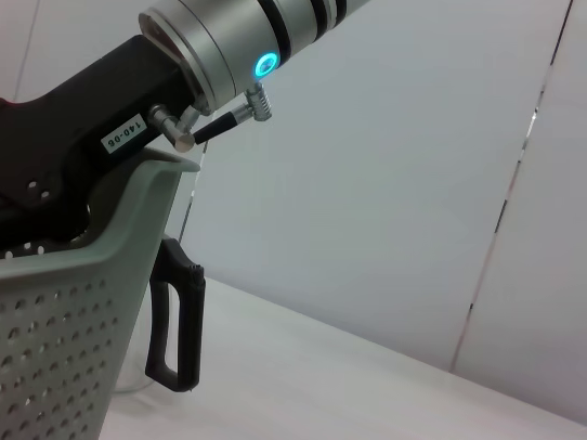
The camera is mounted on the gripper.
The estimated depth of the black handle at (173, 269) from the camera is 0.476 m.
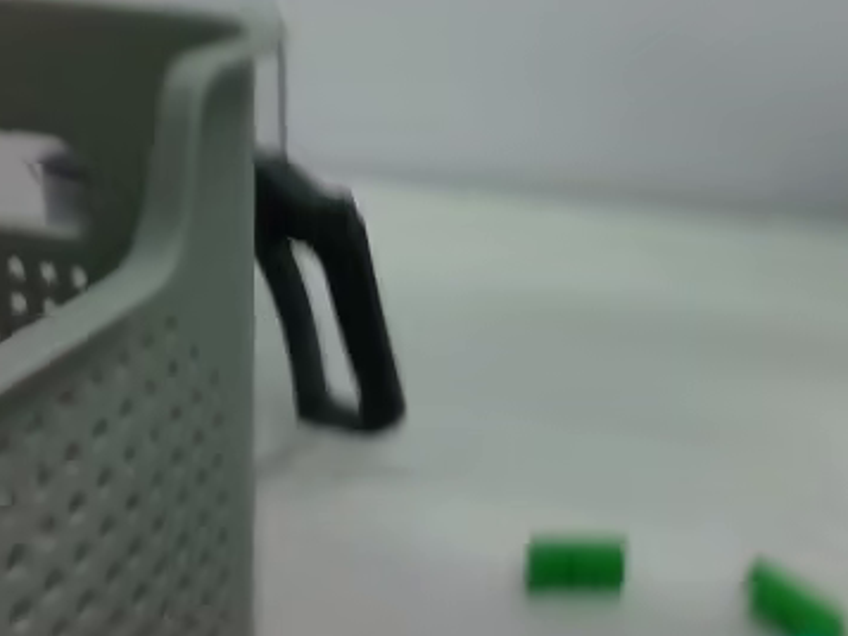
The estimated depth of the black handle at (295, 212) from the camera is 0.499 m.
